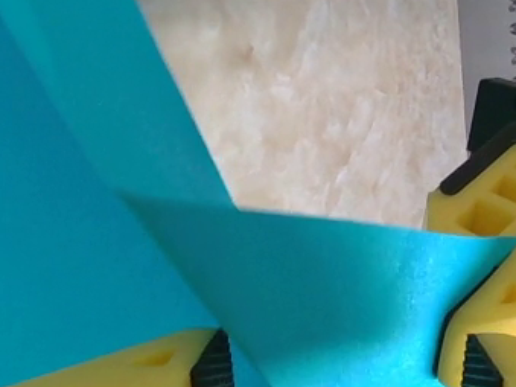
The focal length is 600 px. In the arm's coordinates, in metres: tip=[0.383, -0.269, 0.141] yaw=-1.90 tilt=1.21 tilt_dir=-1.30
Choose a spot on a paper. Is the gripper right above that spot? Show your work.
Paper: pixel (331, 310)
Going straight down, the gripper lands at: (348, 359)
Offset right in the picture ≈ -0.006 m
Offset up in the picture ≈ 0.008 m
Picture right, in the arm's axes = (cos(yaw), sin(yaw)) = (cos(-1.90), sin(-1.90)) = (-0.323, -0.946)
Picture up, in the arm's axes = (-sin(yaw), cos(yaw)) = (0.946, -0.323)
Move = offset right · picture right + offset up · picture up = -0.006 · (-0.323, -0.946) + 0.008 · (0.946, -0.323) = (0.010, 0.003) m
New position = tip + move = (0.383, -0.269) + (0.010, 0.003) = (0.393, -0.266) m
Distance to move = √(0.010² + 0.003²) = 0.010 m
Lined up (within 0.02 m)? 0.010 < 0.02, so yes
